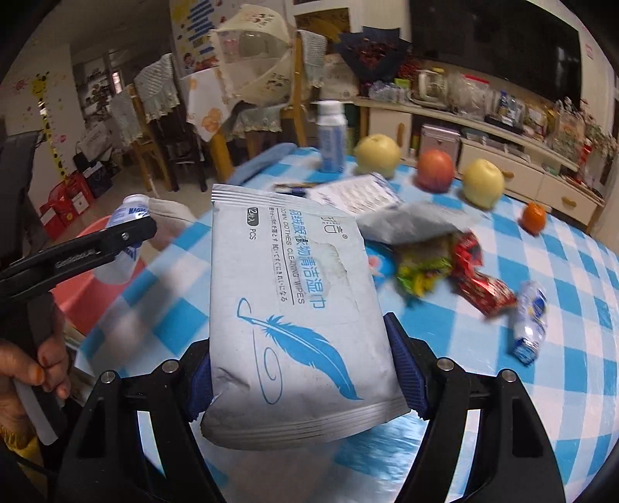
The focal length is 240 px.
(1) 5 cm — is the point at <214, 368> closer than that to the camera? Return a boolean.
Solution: False
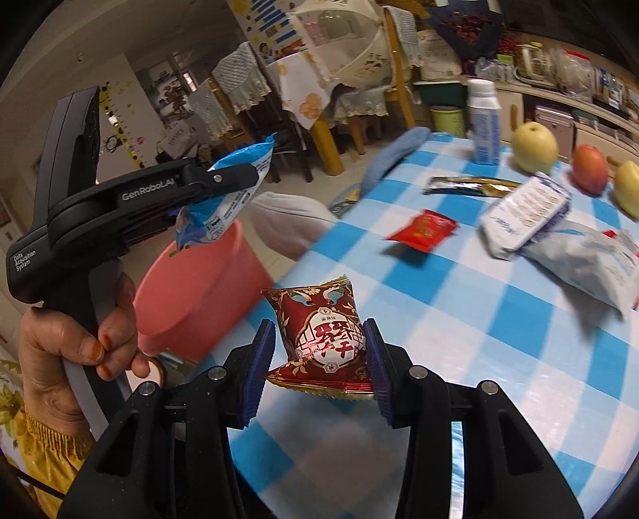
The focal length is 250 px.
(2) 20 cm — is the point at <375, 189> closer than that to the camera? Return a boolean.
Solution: False
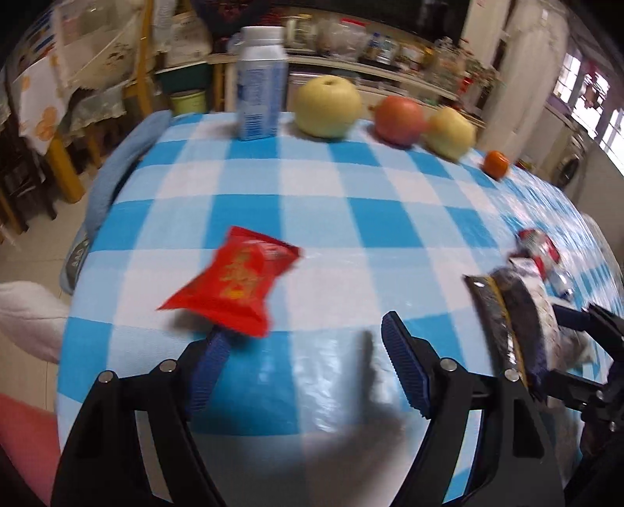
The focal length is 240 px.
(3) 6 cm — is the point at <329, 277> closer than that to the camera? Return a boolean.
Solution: False
